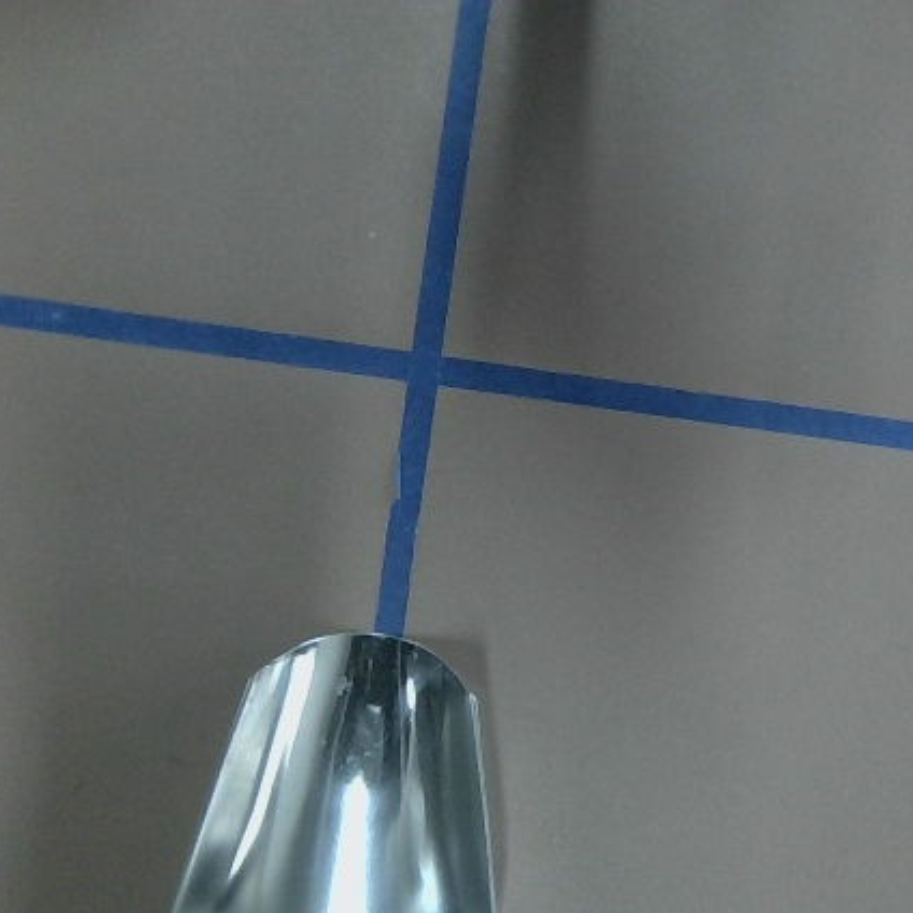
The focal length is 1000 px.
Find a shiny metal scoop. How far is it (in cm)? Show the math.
Location: (336, 864)
Edge pixels: (199, 833), (489, 833)
Size in the image = 489 − 199 = 290 px
Real size ≈ 8.9 cm
Distance from the camera = focal length × real size ÷ size in the image = 1000 × 8.9 ÷ 290 = 30.7 cm
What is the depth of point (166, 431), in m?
0.322
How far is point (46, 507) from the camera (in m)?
0.320
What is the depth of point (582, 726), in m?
0.334
